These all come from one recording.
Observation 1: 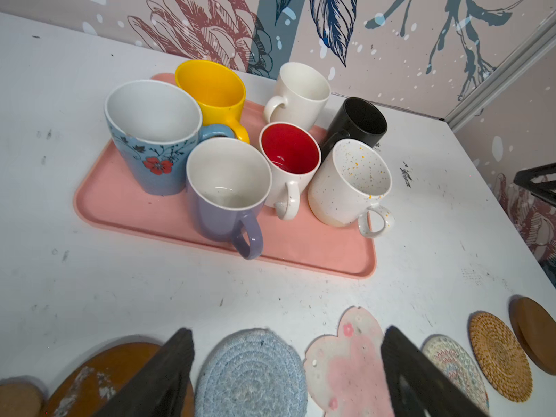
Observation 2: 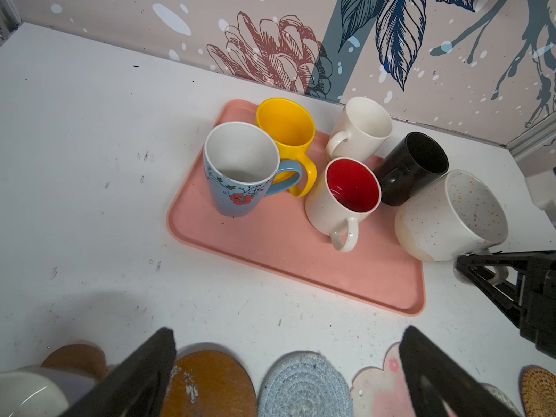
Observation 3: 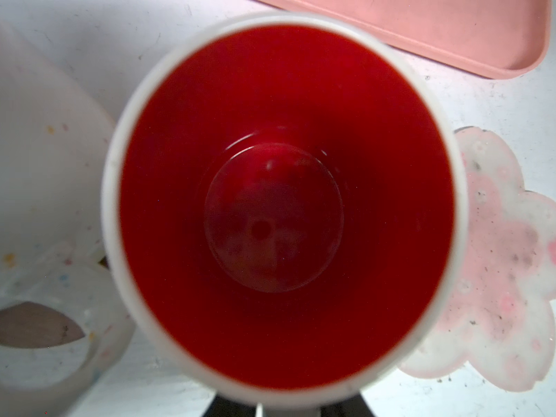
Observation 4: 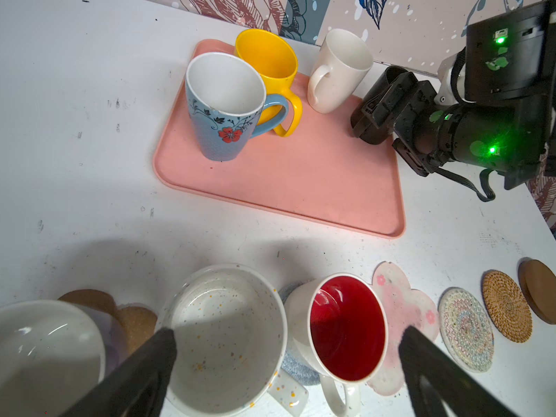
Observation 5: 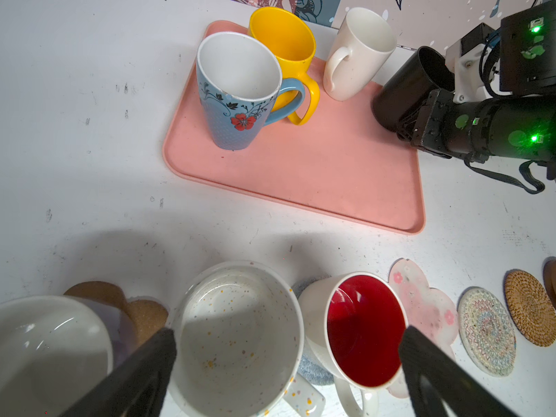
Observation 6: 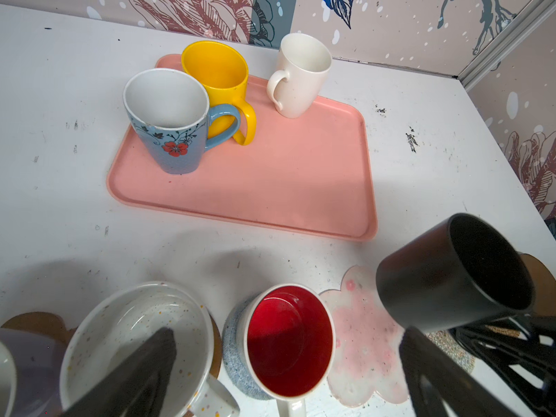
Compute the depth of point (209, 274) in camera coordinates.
0.293 meters.
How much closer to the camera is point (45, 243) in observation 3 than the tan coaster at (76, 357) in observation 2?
0.161 meters.
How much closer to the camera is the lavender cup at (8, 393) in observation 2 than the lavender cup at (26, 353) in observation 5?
0.029 meters.
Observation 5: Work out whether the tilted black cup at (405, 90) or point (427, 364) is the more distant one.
The tilted black cup at (405, 90).
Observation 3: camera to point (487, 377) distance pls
0.142 meters.
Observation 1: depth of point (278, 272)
0.300 meters.
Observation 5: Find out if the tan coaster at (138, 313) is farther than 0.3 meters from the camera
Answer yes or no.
No.
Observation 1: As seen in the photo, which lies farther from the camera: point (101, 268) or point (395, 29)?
Point (395, 29).
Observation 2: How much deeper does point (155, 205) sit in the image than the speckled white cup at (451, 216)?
0.066 meters.
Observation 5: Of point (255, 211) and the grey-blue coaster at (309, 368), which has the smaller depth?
The grey-blue coaster at (309, 368).
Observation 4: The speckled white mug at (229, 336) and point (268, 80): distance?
0.269 meters.
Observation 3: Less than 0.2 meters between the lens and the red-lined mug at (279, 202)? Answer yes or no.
Yes.
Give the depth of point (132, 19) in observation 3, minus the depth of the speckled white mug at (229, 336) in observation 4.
-0.097 meters.
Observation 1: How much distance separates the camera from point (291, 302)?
0.288 meters.
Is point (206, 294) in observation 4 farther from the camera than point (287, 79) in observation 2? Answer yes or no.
No.
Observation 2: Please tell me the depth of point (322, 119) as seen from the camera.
0.482 meters.
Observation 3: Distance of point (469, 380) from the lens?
0.141 meters.
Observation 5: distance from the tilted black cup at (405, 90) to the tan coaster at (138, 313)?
0.428 meters.
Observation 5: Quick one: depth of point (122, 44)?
0.322 meters.
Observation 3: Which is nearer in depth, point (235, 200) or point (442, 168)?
Point (442, 168).
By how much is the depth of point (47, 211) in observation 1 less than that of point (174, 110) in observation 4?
0.078 meters.
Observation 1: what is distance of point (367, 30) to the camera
0.492 meters.
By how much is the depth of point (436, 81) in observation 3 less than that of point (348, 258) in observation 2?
0.194 meters.
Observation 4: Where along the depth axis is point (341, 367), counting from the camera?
0.236 meters.
